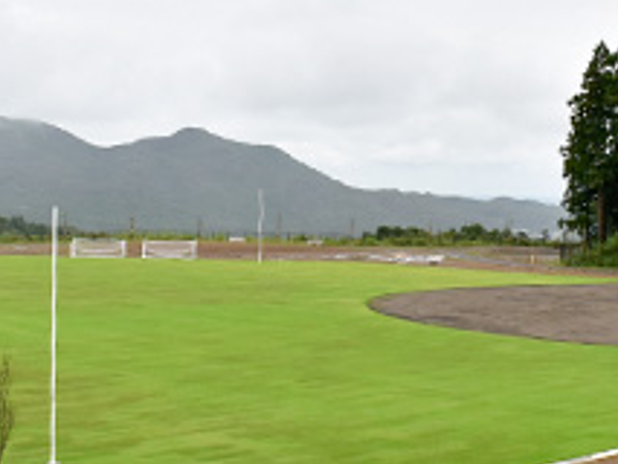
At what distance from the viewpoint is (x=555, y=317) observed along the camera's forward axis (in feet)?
105

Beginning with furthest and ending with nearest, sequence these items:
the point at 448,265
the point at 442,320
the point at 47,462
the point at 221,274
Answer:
the point at 448,265 → the point at 221,274 → the point at 442,320 → the point at 47,462

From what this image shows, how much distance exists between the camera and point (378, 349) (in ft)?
83.4

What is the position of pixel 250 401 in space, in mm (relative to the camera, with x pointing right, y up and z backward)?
(-864, -2587, -18636)

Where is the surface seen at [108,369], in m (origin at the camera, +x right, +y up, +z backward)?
(-3.56, -2.47, -22.15)

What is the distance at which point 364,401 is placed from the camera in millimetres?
18695

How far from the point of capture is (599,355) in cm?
2436

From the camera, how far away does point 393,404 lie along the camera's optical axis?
18.4 m

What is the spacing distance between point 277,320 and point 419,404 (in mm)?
13105

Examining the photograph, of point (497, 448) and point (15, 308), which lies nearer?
point (497, 448)

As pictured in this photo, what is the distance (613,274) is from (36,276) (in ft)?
86.0

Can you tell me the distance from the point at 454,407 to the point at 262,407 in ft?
9.40

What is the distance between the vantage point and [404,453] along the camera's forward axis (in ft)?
48.7

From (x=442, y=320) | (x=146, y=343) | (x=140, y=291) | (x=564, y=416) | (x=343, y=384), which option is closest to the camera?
(x=564, y=416)

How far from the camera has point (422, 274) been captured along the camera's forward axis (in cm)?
5324

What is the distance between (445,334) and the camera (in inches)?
1107

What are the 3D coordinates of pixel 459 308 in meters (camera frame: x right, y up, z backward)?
(4.40, -2.24, -34.78)

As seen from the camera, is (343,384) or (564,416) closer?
(564,416)

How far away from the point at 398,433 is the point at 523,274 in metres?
39.5

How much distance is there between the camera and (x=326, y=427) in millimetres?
16555

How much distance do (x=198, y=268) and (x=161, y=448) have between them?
40.5m

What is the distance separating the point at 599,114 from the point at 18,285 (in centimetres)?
3747

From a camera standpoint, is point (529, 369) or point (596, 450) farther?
point (529, 369)
